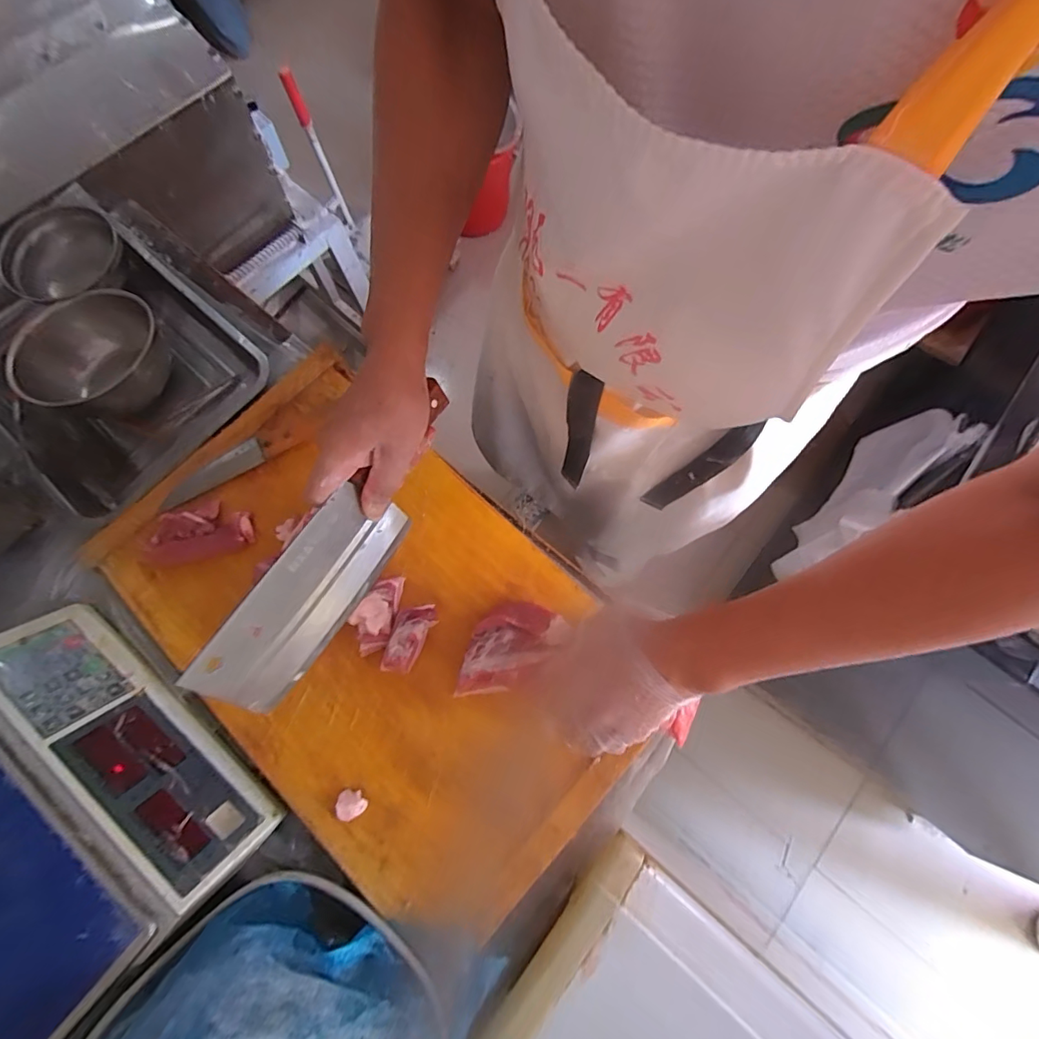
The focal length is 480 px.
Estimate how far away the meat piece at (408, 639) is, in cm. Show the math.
Opposite edges: (424, 605), (389, 671)
True span ≈ 7.8 cm
Apparent span = sqrt((424 - 389)^2 + (671 - 605)^2) = 75 px
Distance = focal length * true span / apparent span = 480 * 7.8 / 75 = 49.9 cm
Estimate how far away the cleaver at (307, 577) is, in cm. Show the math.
Opposite edges: (367, 472), (189, 691)
True span ≈ 24.5 cm
Apparent span = sqrt((367 - 189)^2 + (691 - 472)^2) = 282 px
Distance = focal length * true span / apparent span = 480 * 24.5 / 282 = 41.7 cm
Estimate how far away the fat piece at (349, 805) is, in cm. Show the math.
Opposite edges: (333, 806), (368, 806)
True span ≈ 3.3 cm
Apparent span = 368 - 333 = 35 px
Distance = focal length * true span / apparent span = 480 * 3.3 / 35 = 45.3 cm
